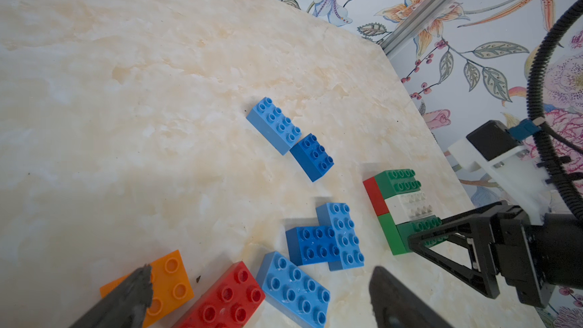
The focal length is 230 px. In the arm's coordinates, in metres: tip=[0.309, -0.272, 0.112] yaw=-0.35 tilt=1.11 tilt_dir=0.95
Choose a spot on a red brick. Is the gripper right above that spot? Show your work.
Red brick: pixel (218, 308)
Spot straight below the gripper: (204, 292)
Offset right in the picture ≈ 0.009 m
Offset up in the picture ≈ -0.010 m
Picture right, in the arm's axes = (cos(yaw), sin(yaw)) = (cos(-0.35), sin(-0.35)) = (0.939, -0.343)
Picture up, in the arm's axes = (-sin(yaw), cos(yaw)) = (0.343, 0.939)
Move = offset right × picture right + offset up × picture up = 0.009 × (0.939, -0.343) + (-0.010) × (0.343, 0.939) = (0.005, -0.012) m
New position = tip + move = (0.309, -0.272) + (0.005, -0.012) = (0.314, -0.284) m
Distance to move = √(0.005² + (-0.012)²) = 0.013 m
Lined up (within 0.02 m)? 0.013 < 0.02, so yes
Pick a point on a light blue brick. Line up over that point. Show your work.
Light blue brick: pixel (292, 293)
Spot straight below the gripper: (204, 292)
Offset right in the picture ≈ 0.069 m
Offset up in the picture ≈ 0.000 m
Picture right, in the arm's axes = (cos(yaw), sin(yaw)) = (cos(-0.35), sin(-0.35)) = (0.939, -0.343)
Picture up, in the arm's axes = (-sin(yaw), cos(yaw)) = (0.343, 0.939)
Move = offset right × picture right + offset up × picture up = 0.069 × (0.939, -0.343) + 0.000 × (0.343, 0.939) = (0.065, -0.024) m
New position = tip + move = (0.309, -0.272) + (0.065, -0.024) = (0.374, -0.296) m
Distance to move = √(0.065² + (-0.024)²) = 0.069 m
Lined up already (within 0.02 m)? 0.069 ≥ 0.02, so no
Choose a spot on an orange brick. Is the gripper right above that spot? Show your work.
Orange brick: pixel (169, 284)
Spot straight below the gripper: (204, 292)
Offset right in the picture ≈ -0.025 m
Offset up in the picture ≈ 0.002 m
Picture right, in the arm's axes = (cos(yaw), sin(yaw)) = (cos(-0.35), sin(-0.35)) = (0.939, -0.343)
Picture up, in the arm's axes = (-sin(yaw), cos(yaw)) = (0.343, 0.939)
Move = offset right × picture right + offset up × picture up = -0.025 × (0.939, -0.343) + 0.002 × (0.343, 0.939) = (-0.023, 0.010) m
New position = tip + move = (0.309, -0.272) + (-0.023, 0.010) = (0.286, -0.262) m
Distance to move = √((-0.023)² + 0.010²) = 0.025 m
Lined up (within 0.02 m)? 0.025 ≥ 0.02, so no
